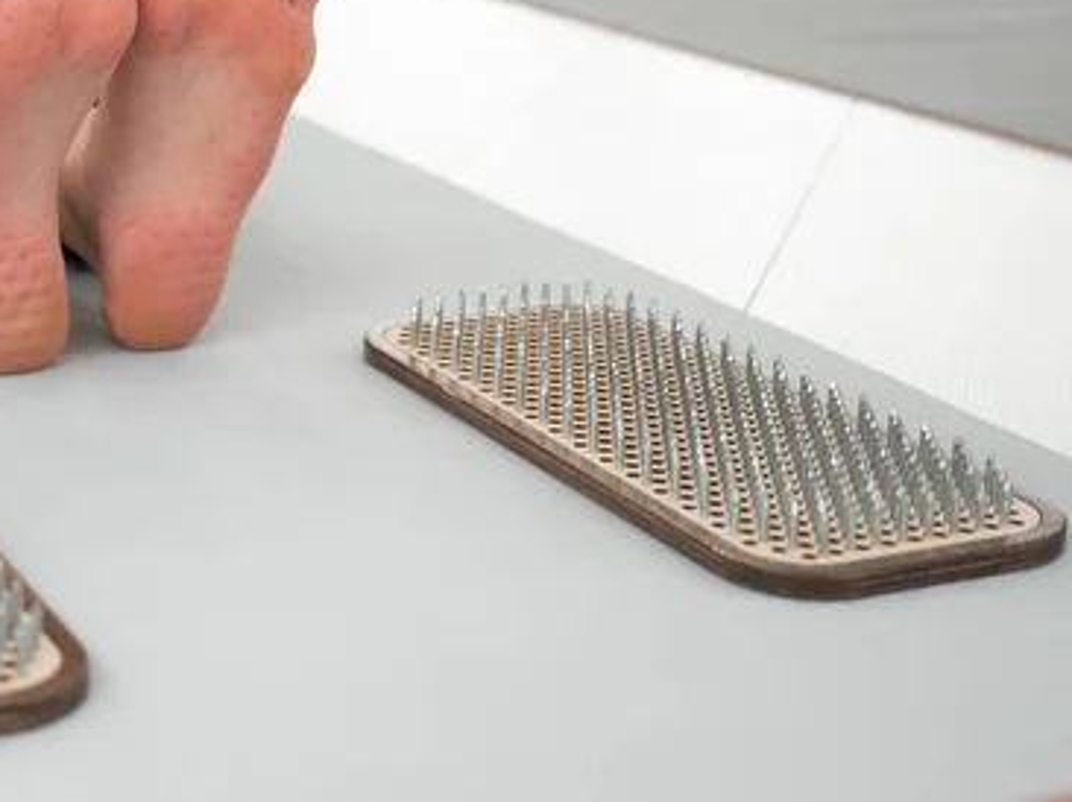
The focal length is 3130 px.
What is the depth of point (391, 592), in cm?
120.3
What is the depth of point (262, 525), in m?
1.26
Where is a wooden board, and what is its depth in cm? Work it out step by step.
Location: (692, 510)
Edges: (370, 364), (1055, 557)
Apparent size = √((1055 - 370)² + (557 - 364)²) = 712 px
True size ≈ 28.0 cm
Distance = focal length × true size / apparent size = 3130 × 28.0 / 712 = 123.1 cm
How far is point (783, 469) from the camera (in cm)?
125.9
